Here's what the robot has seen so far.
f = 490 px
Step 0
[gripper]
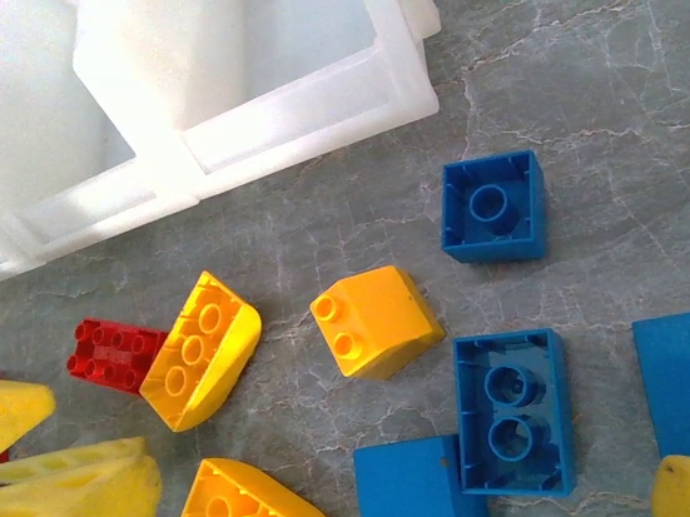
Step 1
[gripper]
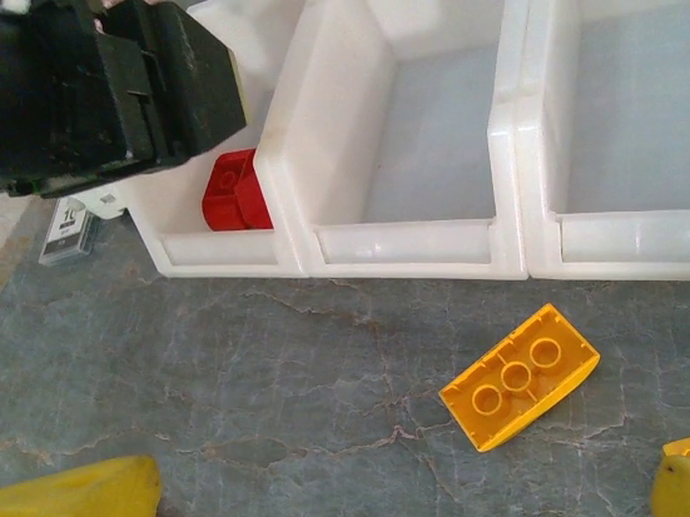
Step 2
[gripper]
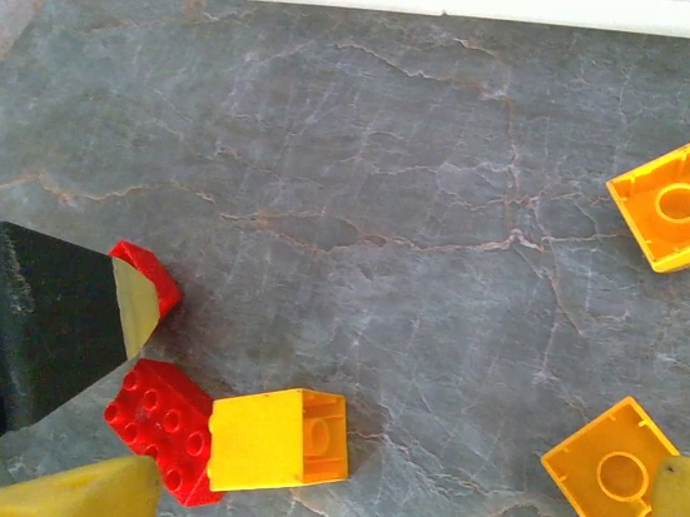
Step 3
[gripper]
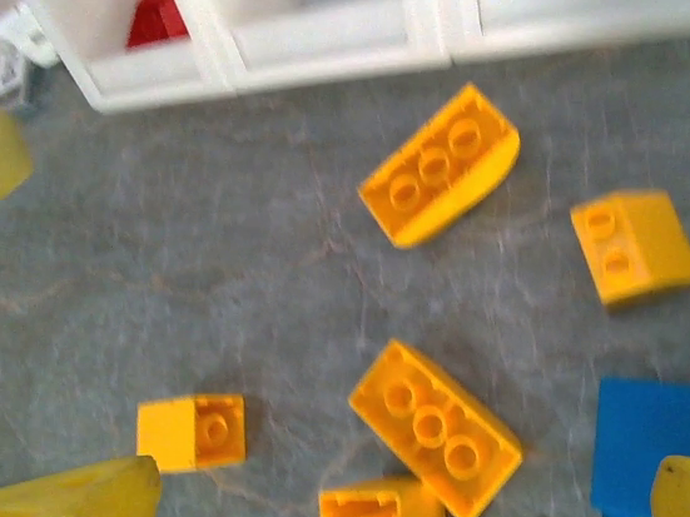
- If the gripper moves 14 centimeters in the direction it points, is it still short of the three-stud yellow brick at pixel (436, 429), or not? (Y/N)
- N
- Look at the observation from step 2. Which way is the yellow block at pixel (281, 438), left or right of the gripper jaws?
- left
